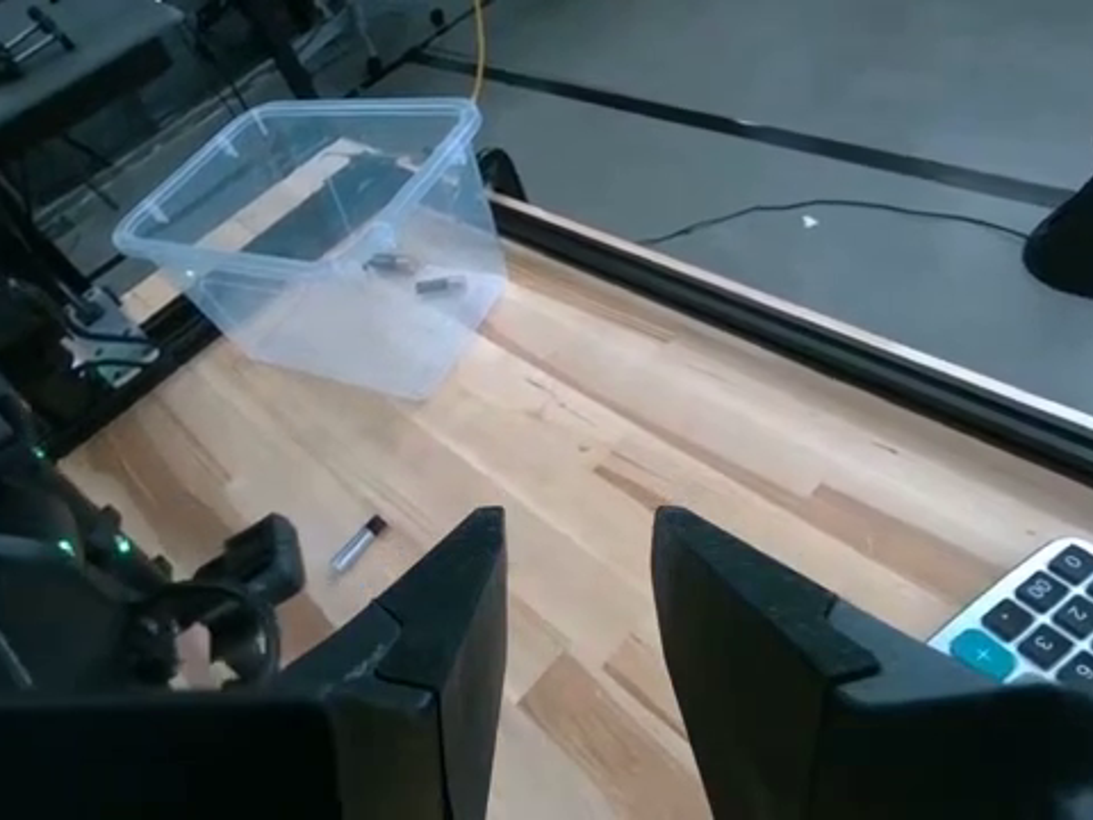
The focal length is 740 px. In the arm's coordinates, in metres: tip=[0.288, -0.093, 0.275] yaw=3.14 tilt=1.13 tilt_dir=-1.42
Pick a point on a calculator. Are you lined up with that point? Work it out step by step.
Calculator: pixel (1080, 622)
Spot straight below the gripper: below the image
Error right in the image ≈ 0.160 m
Error up in the image ≈ 0.090 m
Image right, in the arm's axes = (cos(yaw), sin(yaw)) = (cos(3.14), sin(3.14)) = (-1.000, 0.002)
Image up, in the arm's axes = (-sin(yaw), cos(yaw)) = (-0.002, -1.000)
Move = error right × image right + error up × image up = 0.160 × (-1.000, 0.002) + 0.090 × (-0.002, -1.000) = (-0.160, -0.090) m
Goal = tip + move = (0.288, -0.093) + (-0.160, -0.090) = (0.128, -0.183) m
Length of the move = √((-0.160)² + (-0.090)²) = 0.184 m
Lined up (within 0.02 m)? 0.184 ≥ 0.02, so no
